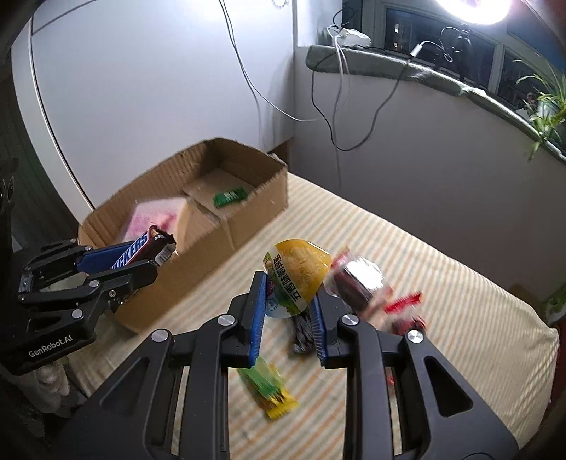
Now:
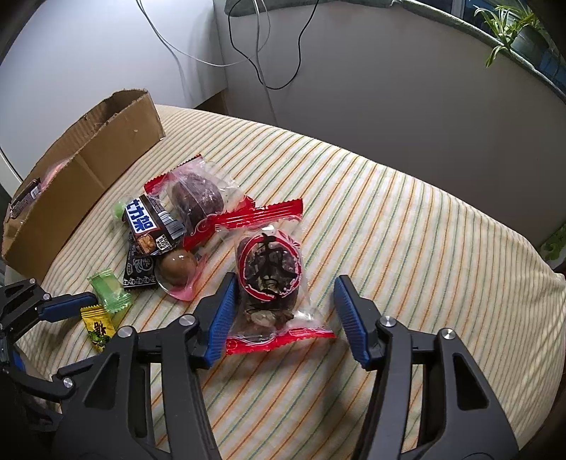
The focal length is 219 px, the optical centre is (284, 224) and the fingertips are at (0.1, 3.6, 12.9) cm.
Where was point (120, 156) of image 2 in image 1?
[254, 223]
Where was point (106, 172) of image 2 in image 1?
[240, 236]
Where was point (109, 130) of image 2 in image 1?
[257, 200]
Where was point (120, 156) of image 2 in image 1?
[254, 222]
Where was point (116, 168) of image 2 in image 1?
[247, 233]
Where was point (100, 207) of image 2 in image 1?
[230, 269]
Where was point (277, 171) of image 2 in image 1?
[381, 259]
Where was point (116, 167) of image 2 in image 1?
[248, 232]
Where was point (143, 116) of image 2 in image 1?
[280, 190]
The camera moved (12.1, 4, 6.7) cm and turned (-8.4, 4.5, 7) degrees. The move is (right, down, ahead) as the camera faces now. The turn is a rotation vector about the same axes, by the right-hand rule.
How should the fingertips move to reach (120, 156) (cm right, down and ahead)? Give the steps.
Match in image 1: (254, 223)
Lens distortion: too large to triangulate
Estimated depth ≈ 17.7 cm
Right of the camera ≈ -17.6 cm
Down from the camera ≈ -7.3 cm
Offset = (right, down, depth) - fingertips = (-17.6, -7.3, 17.7) - (0.1, 3.6, 12.9) = (-17.7, -10.9, 4.8) cm
Would the fingertips close on that exact spot? no
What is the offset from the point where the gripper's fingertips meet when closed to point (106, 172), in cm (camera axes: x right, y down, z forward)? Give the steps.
Match in image 1: (240, 236)
Lens distortion: too large to triangulate
Estimated depth ≈ 16.9 cm
Right of the camera ≈ -18.8 cm
Down from the camera ≈ -5.5 cm
Offset = (right, down, depth) - fingertips = (-18.8, -5.5, 16.9) - (0.1, 3.6, 12.9) = (-18.9, -9.1, 4.0) cm
Would the fingertips close on that exact spot? no
